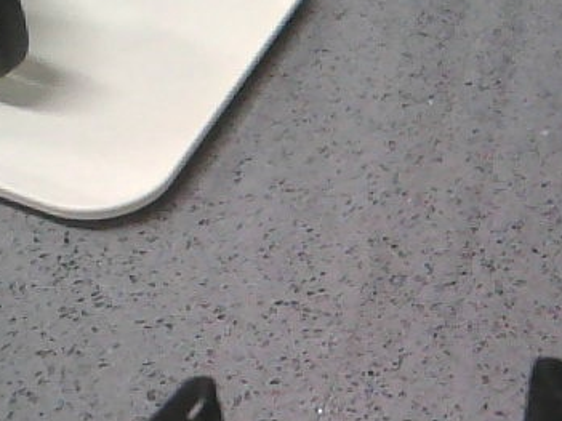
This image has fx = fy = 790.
- the spot at pixel (42, 415) compared to the spot at pixel (461, 133), nearer: the spot at pixel (42, 415)
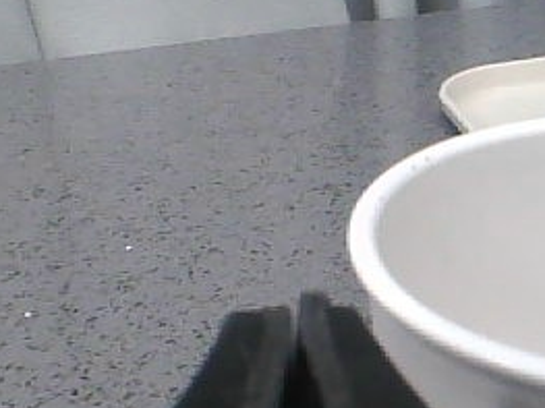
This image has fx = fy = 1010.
- the spot at pixel (413, 317) compared to the spot at pixel (100, 65), nearer: the spot at pixel (413, 317)
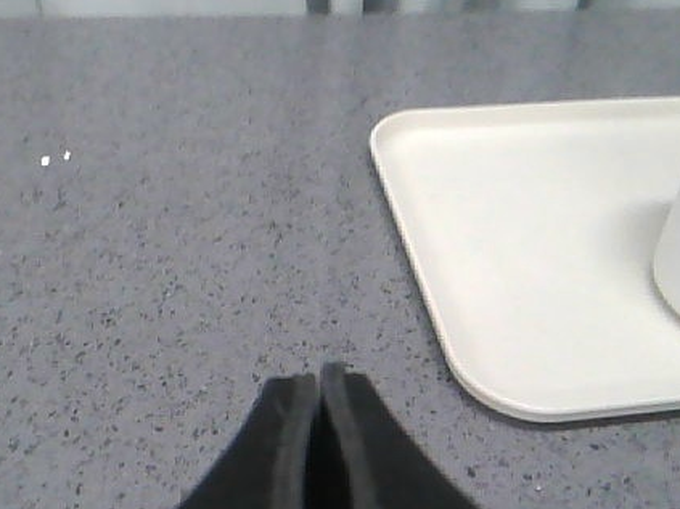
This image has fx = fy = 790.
- the spot at pixel (381, 392) compared to the spot at pixel (505, 246), nearer: the spot at pixel (381, 392)
